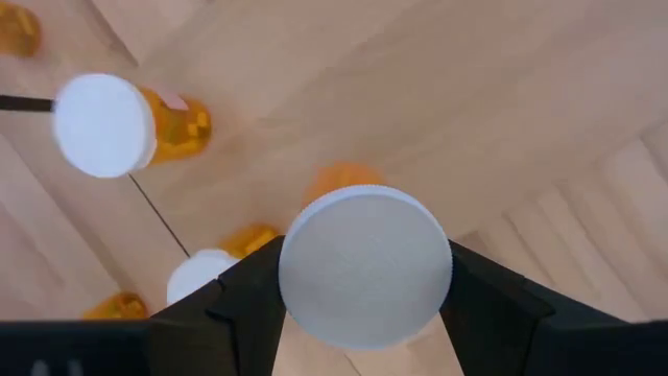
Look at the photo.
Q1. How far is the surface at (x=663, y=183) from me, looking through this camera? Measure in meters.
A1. 0.22 m.

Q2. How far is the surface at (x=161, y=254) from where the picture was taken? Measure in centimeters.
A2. 28 cm.

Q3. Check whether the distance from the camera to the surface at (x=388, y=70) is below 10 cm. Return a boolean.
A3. False

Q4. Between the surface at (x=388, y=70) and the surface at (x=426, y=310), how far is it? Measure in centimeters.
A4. 14 cm.

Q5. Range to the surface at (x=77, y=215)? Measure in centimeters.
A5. 29 cm.

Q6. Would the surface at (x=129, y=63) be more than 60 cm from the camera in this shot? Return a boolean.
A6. False

